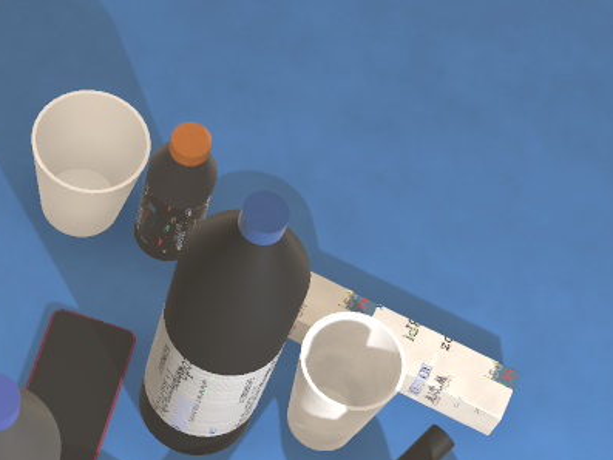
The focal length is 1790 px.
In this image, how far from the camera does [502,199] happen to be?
4.965 feet

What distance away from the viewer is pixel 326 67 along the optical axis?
5.057ft

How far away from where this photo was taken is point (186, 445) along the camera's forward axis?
1.337 meters

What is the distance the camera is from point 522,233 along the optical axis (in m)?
1.502

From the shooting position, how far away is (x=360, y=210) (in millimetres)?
1481

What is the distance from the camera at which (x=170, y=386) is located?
4.159ft

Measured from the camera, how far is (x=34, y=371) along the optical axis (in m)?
1.350

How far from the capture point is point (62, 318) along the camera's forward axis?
1.374 metres

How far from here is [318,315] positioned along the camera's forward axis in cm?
138.7
